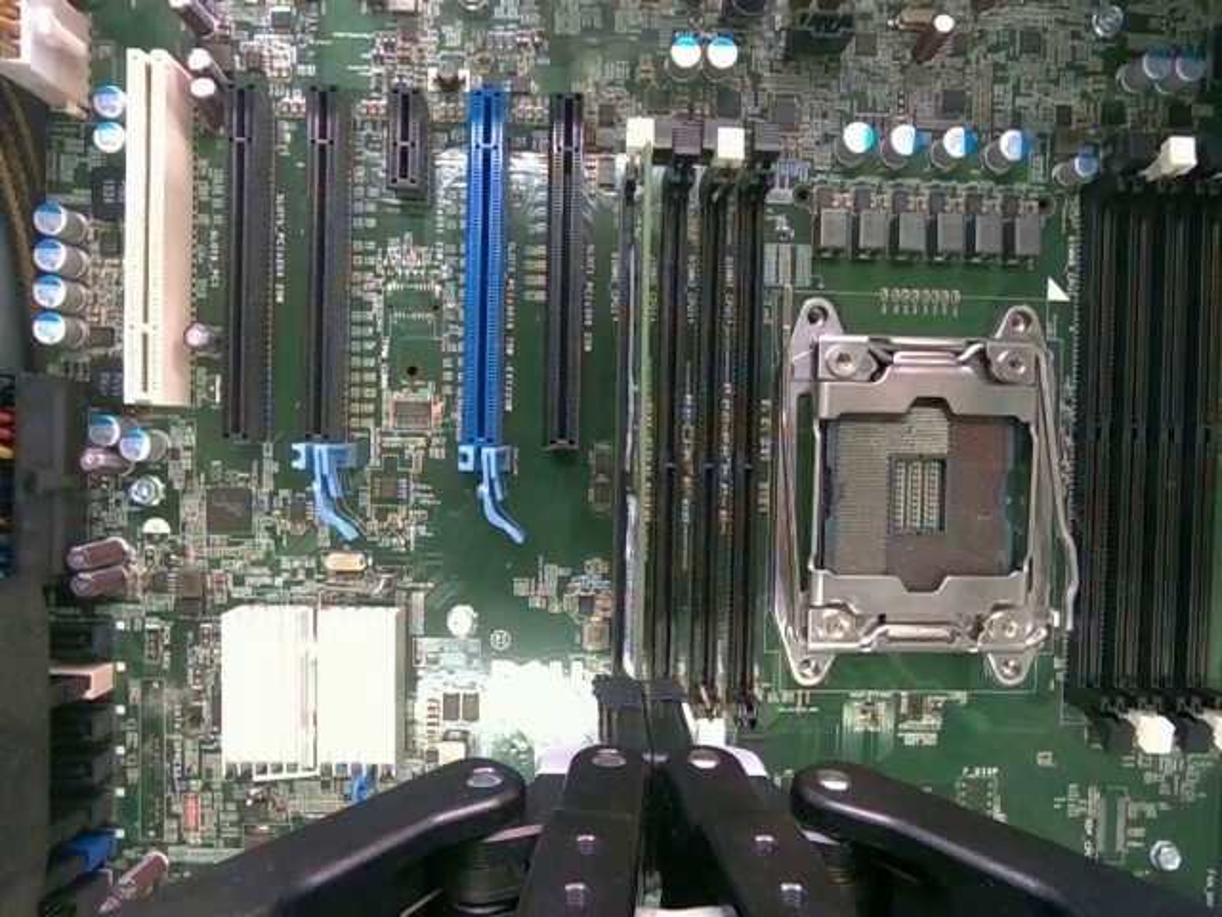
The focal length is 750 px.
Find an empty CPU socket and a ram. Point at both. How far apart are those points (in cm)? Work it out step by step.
Empty CPU socket: at (930, 493), depth ≈ 20.1 cm
Ram: at (640, 421), depth ≈ 19.7 cm
Gap in the image plane ≈ 8.0 cm
Depth gap = 20.1 − 19.7 = 0.4 cm
Straight-line distance = √(gap in the image plane² + depth gap²) = √(8.0² + 0.4²) = 8.0 cm
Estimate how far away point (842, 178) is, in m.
0.20
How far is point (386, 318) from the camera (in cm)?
19.8
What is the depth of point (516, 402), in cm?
19.9
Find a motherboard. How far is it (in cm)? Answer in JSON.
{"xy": [440, 574], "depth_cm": 20.0}
